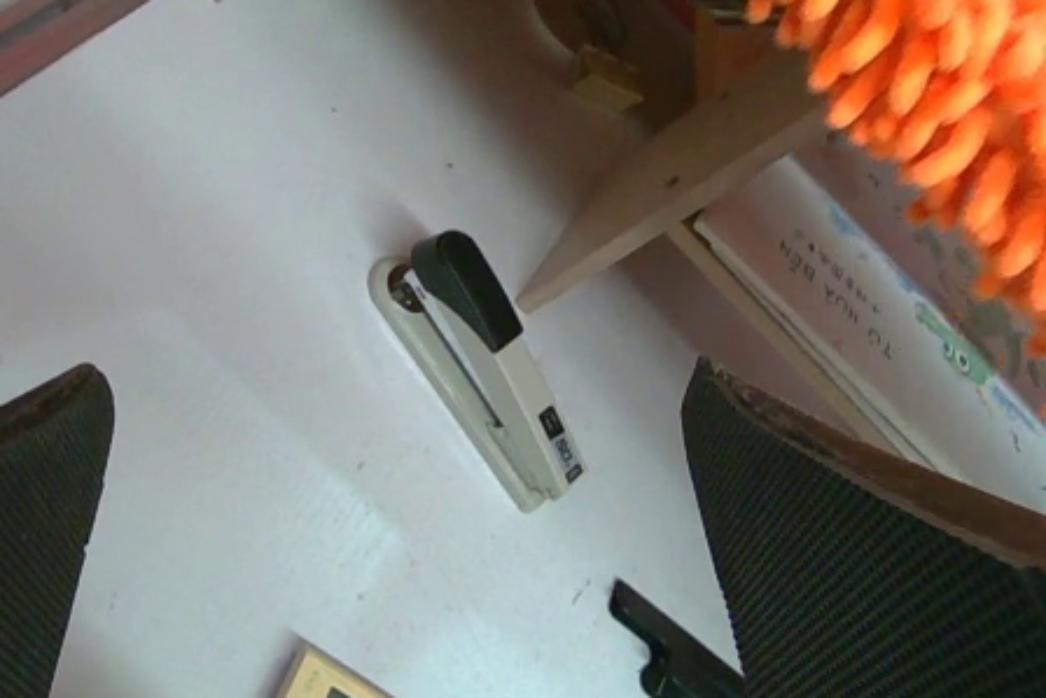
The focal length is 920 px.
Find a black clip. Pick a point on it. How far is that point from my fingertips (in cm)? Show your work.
Where the fingertips would meet: pixel (395, 385), depth ≈ 14.9 cm
Black clip: pixel (682, 673), depth ≈ 47.5 cm
Forward = object depth - fingertip depth = 47.5 - 14.9 = 32.6 cm
Right of the fingertips ≈ 14.6 cm
Down from the fingertips ≈ 19.0 cm
Total distance = √(forward² + right² + down²) = √(32.6² + 14.6² + 19.0²) = 40.5 cm
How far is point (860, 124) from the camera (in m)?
0.238
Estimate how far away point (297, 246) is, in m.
0.477
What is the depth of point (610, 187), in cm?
58.4
